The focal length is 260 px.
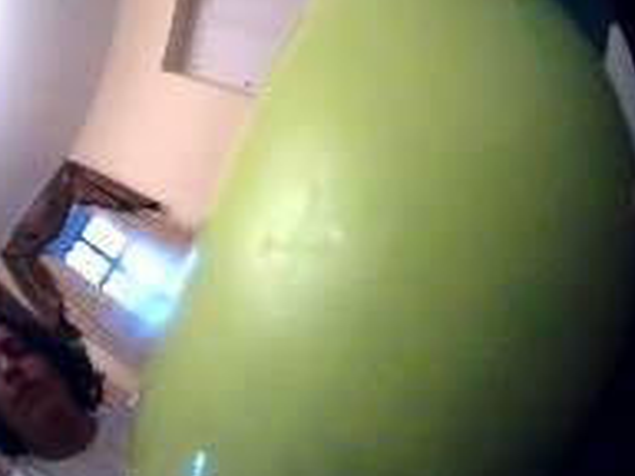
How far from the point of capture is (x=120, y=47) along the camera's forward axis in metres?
1.824

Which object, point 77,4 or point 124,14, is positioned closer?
point 77,4

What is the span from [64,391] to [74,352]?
0.302ft

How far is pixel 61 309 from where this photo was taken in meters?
1.624

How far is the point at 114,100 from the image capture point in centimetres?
201.9

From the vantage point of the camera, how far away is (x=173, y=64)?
6.965 feet

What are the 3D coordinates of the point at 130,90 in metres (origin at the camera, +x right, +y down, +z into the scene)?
(-1.995, -1.664, 2.016)

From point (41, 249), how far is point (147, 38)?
8.922 feet

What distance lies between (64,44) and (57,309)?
291.4cm

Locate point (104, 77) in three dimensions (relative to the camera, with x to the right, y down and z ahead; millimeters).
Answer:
(-2447, -1952, 1932)

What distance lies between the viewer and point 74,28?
1221mm

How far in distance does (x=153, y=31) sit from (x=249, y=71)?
123.0 cm

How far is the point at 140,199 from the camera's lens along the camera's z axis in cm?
214.7

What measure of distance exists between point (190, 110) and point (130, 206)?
1.200 metres

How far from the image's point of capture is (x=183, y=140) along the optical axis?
221.5 centimetres

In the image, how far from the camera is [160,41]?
184.4cm

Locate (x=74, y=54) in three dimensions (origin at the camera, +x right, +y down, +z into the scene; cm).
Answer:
(-246.9, -199.7, 141.0)

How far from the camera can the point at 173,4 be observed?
1636mm

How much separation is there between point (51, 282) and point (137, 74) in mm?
2570
